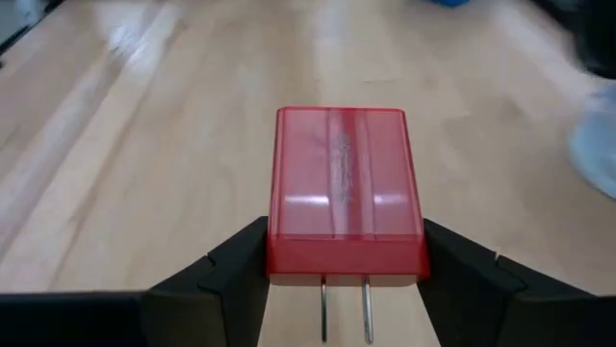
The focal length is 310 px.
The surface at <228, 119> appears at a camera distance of 12.2 inches.
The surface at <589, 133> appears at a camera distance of 9.9 inches.
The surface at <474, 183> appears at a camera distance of 9.5 inches.
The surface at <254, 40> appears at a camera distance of 16.2 inches.
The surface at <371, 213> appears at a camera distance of 3.5 inches.
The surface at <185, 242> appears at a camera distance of 8.8 inches.
